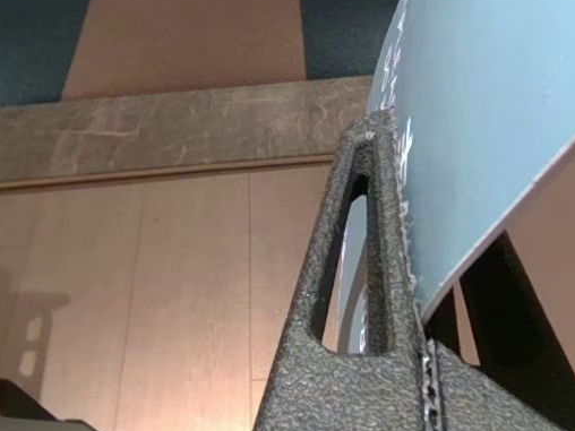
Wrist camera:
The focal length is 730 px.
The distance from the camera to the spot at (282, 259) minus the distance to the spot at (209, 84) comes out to -0.34 metres.
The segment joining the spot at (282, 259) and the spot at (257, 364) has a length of 0.20 metres.
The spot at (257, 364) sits 1.14 metres from the camera.
